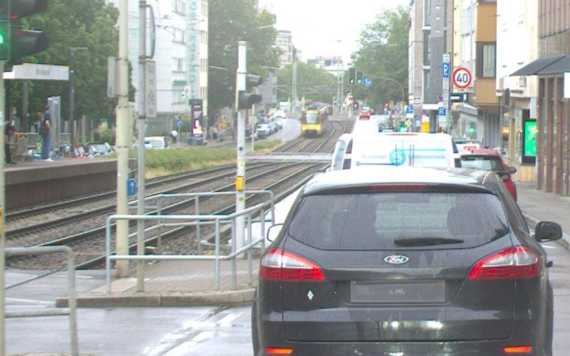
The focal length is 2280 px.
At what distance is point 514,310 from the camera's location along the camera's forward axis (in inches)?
498

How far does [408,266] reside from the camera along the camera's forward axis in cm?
1257

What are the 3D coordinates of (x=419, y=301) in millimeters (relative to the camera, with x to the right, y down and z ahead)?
(744, 681, 12595)

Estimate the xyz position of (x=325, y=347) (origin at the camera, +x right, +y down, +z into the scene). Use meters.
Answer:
(0.22, 0.94, 12.71)

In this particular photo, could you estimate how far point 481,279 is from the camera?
1253 centimetres

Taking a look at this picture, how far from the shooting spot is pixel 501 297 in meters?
12.6

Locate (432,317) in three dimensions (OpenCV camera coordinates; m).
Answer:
(0.82, 0.77, 12.63)

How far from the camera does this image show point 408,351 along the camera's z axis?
1256cm

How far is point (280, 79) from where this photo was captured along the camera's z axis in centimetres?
3355

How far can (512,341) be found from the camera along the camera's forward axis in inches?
492

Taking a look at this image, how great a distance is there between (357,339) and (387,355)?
194 millimetres

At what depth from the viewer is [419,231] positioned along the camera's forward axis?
41.6 ft

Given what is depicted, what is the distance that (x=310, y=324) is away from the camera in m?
12.8
